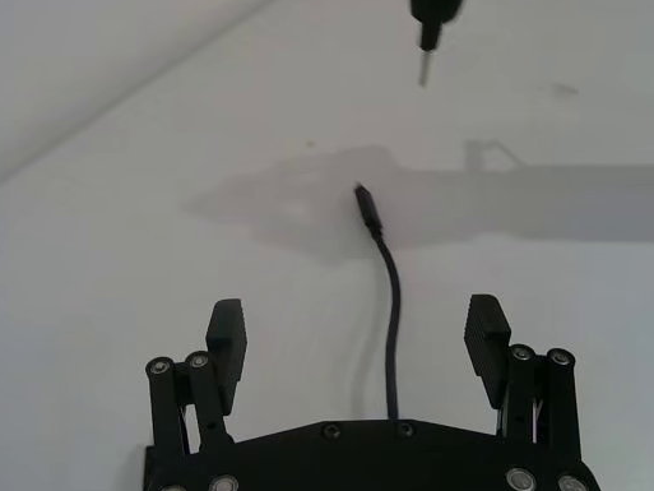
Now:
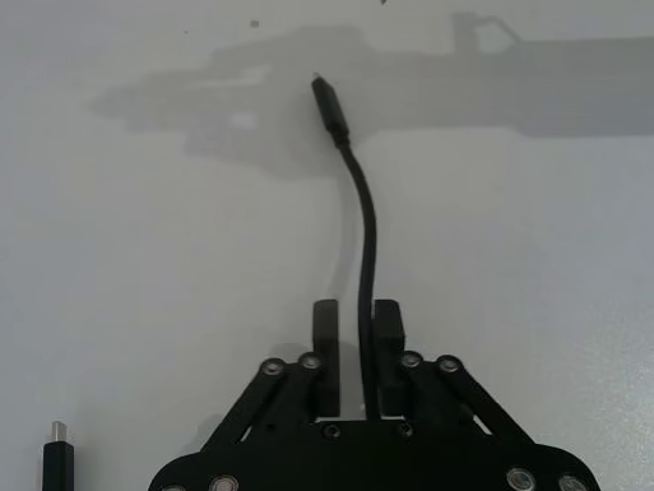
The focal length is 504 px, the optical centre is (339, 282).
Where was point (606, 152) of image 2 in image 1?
[583, 251]
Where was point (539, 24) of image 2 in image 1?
[535, 150]
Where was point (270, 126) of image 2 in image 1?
[319, 224]
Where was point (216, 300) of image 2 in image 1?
[271, 355]
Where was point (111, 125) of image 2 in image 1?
[197, 219]
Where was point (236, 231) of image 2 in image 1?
[289, 303]
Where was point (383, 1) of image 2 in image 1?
[411, 129]
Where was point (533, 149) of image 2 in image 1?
[525, 247]
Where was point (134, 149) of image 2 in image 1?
[214, 238]
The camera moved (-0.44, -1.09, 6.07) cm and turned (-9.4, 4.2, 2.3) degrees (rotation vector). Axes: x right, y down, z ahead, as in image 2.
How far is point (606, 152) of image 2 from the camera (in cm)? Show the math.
Same point in image 1: (583, 251)
Lens distortion: small
Corrected for the turn = (583, 251) rotated by (9.4, -4.2, -2.3) degrees = (541, 160)
Disparity in x = 541 - 606 = -65 px
Pixels from centre = 541 - 339 = 202 px
Depth = (focal length * move right - pixels from centre * move ahead) / disparity = (504 * (-0.44) - 202 * 6.07) / (-65) = (-221.76 - 1226.14) / (-65) = -1447.9 / (-65) = 22.3 cm
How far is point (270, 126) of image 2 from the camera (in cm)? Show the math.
Same point in image 1: (319, 224)
Lens distortion: small
Corrected for the turn = (319, 224) rotated by (9.4, -4.2, -2.3) degrees = (276, 139)
Disparity in y = 139 - 126 = 13 px
Pixels from centre = 139 - 282 = -143 px
Depth = (focal length * move down - pixels from centre * move ahead) / disparity = (504 * (-1.09) - (-143) * 6.07) / 13 = (-549.36 - (-868.01)) / 13 = 318.65 / 13 = 24.5 cm
